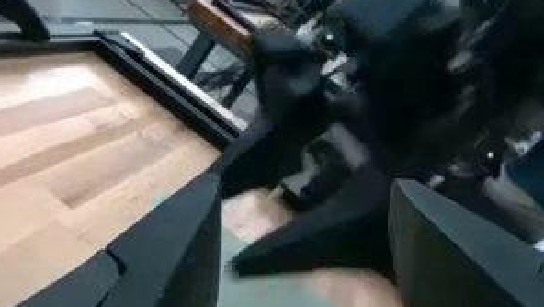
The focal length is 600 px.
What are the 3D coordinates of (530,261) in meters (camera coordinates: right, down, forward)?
(0.032, 0.013, 0.074)

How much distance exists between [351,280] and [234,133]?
0.261 m

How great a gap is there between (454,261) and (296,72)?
237 mm

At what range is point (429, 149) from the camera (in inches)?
10.39

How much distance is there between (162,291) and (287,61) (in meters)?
0.259

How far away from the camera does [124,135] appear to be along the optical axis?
636 millimetres

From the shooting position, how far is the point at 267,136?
11.79 inches

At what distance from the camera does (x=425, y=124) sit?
0.270m

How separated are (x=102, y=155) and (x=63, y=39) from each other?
8.76 inches

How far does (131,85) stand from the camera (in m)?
0.776

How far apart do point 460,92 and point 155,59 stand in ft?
2.189

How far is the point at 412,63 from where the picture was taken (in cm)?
26.4

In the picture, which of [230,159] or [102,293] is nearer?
[102,293]

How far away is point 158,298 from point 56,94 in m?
0.591

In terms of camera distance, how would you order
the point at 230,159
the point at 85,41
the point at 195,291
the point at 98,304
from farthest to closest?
the point at 85,41, the point at 230,159, the point at 195,291, the point at 98,304

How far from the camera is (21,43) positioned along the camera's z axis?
2.066 ft

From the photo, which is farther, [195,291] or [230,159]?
[230,159]

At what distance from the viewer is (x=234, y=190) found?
0.301m

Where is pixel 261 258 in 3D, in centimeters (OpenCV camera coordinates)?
(-0.5, 4.4, 25.9)

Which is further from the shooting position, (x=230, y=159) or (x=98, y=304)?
(x=230, y=159)

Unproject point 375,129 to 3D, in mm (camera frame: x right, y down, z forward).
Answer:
(49, -12, 282)

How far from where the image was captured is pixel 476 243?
3.16 inches

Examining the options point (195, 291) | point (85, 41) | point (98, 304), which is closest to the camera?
point (98, 304)
